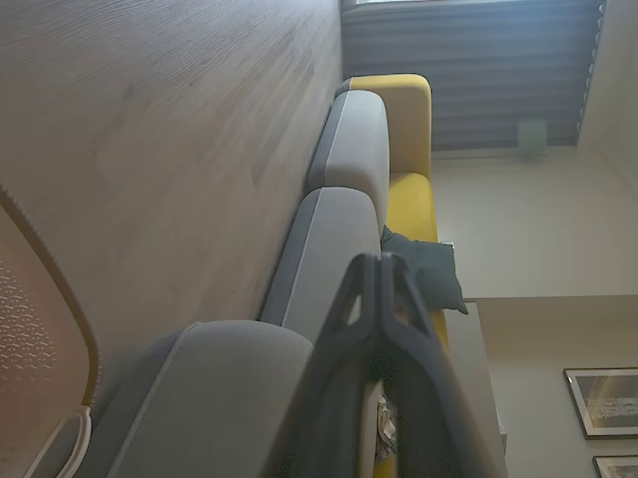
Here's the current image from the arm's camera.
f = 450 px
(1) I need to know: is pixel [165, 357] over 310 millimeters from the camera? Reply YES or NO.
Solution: YES
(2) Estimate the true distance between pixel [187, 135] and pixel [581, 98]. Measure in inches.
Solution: Approximately 133.7 inches.
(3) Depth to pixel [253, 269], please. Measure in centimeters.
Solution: I'd estimate 140.5 centimeters.
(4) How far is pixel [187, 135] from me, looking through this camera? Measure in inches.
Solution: Somewhere near 40.6 inches.
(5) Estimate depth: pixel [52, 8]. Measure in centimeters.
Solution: That's 65.4 centimeters.
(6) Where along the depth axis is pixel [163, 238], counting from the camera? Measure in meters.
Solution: 0.949 meters from the camera.
